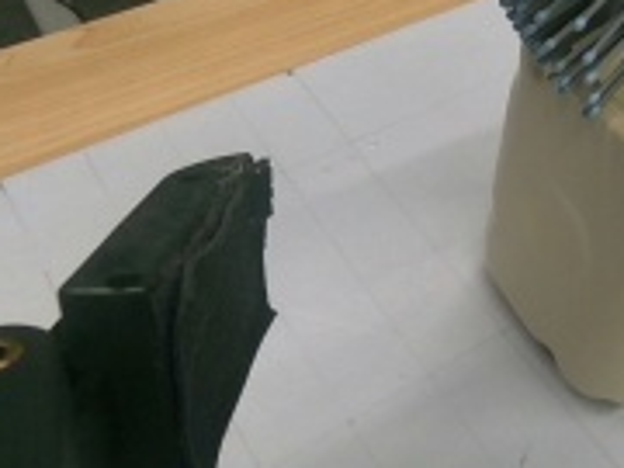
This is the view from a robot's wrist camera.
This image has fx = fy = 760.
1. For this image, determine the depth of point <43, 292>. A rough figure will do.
0.27 m
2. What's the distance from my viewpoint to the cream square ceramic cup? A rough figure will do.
0.18 m
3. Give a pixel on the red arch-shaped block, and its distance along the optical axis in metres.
not in the image
